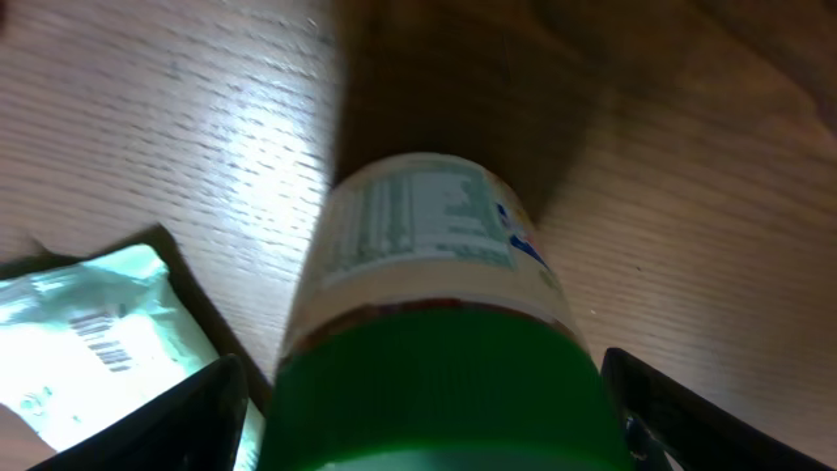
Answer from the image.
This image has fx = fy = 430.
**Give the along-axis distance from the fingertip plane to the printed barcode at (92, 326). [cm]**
3.6

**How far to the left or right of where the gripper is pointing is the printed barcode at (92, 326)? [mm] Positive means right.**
-102

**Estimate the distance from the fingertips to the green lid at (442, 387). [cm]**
3.9

